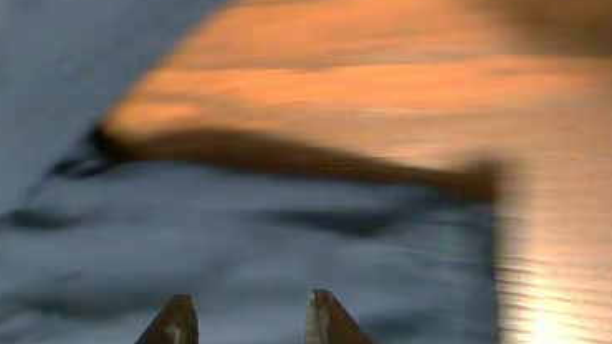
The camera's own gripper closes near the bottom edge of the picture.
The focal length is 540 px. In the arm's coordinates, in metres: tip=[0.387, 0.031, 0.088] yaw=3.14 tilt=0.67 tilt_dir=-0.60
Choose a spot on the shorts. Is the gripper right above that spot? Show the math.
Shorts: at (139, 290)
Where the gripper would land: (413, 226)
Offset right in the image ≈ -0.128 m
Offset up in the image ≈ -0.047 m
Image right, in the arm's axes = (cos(yaw), sin(yaw)) = (cos(3.14), sin(3.14)) = (-1.000, 0.002)
Image up, in the arm's axes = (-sin(yaw), cos(yaw)) = (-0.002, -1.000)
Move = offset right · image right + offset up · image up = -0.128 · (-1.000, 0.002) + (-0.047) · (-0.002, -1.000) = (0.128, 0.047) m
Target = tip + move = (0.387, 0.031) + (0.128, 0.047) = (0.515, 0.078) m
Distance to move = √(0.128² + 0.047²) = 0.136 m
Lined up (within 0.02 m)? 0.136 ≥ 0.02, so no
